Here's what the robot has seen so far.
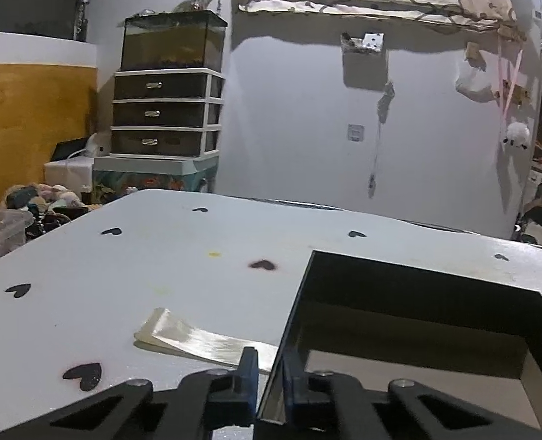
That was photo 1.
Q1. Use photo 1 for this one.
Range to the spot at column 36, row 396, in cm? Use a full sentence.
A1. The camera sees the spot at column 36, row 396 at a depth of 18.0cm.

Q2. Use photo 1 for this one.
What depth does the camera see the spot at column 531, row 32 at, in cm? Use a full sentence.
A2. Along the camera's viewing axis, the spot at column 531, row 32 is 95.3cm out.

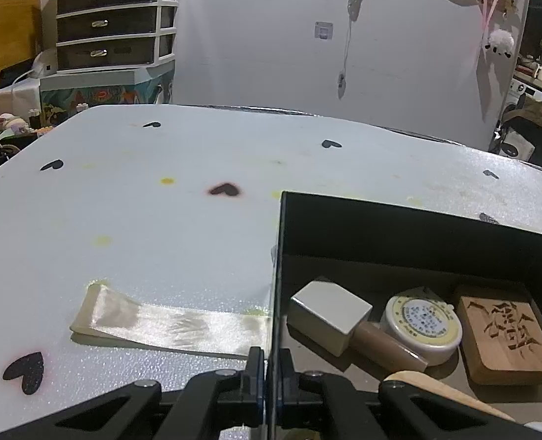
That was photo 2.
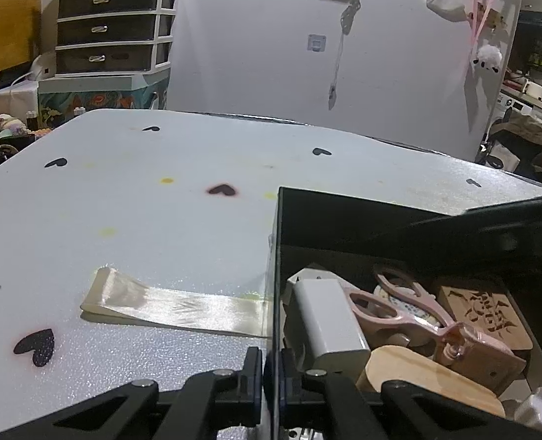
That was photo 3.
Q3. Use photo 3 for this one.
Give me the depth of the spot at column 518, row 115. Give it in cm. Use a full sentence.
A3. The spot at column 518, row 115 sits 104.2cm from the camera.

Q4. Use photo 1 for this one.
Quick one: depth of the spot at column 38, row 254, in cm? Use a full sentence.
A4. Relative to the camera, the spot at column 38, row 254 sits at a depth of 38.1cm.

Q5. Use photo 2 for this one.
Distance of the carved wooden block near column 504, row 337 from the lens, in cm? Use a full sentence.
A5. The depth of the carved wooden block near column 504, row 337 is 18.9cm.

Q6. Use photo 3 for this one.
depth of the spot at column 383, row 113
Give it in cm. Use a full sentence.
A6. The scene depth at the spot at column 383, row 113 is 118.6cm.

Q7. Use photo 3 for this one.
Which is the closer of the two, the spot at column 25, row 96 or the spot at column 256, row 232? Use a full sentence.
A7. Between the spot at column 25, row 96 and the spot at column 256, row 232, the one closer to the camera is the spot at column 256, row 232.

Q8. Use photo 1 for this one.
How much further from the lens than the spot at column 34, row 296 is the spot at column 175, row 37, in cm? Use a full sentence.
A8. Relative to the spot at column 34, row 296, the spot at column 175, row 37 is further back by 76.4cm.

